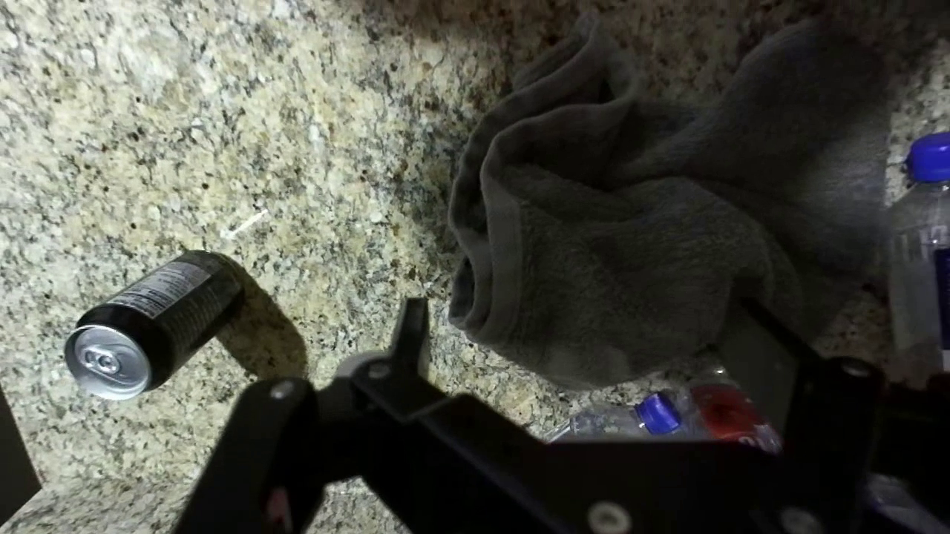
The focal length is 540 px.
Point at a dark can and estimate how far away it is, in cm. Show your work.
Position in the image: (153, 327)
Endpoints: (131, 283), (182, 364)
Apparent size = sqrt((182 - 131)^2 + (364 - 283)^2) = 96 px
True size: about 6.4 cm
Depth = focal length * true size / apparent size = 540 * 6.4 / 96 = 36.0 cm
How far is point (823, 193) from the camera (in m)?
0.382
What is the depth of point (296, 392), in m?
0.106
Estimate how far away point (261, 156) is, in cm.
40.8
